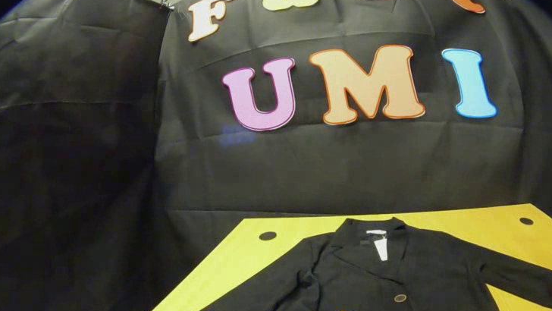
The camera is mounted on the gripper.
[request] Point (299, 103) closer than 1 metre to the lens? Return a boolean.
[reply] true
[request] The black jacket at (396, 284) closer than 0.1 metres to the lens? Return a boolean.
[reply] false
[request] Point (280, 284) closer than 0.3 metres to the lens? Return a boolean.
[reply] false
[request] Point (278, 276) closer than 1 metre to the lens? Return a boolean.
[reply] true
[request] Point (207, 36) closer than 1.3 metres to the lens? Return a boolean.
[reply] true
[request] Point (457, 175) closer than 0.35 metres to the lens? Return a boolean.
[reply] false
